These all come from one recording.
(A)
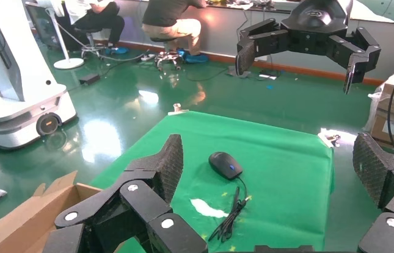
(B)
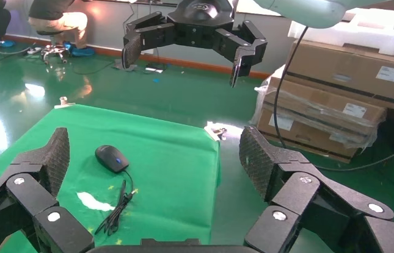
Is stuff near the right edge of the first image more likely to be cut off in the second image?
No.
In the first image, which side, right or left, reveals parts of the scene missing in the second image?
Left.
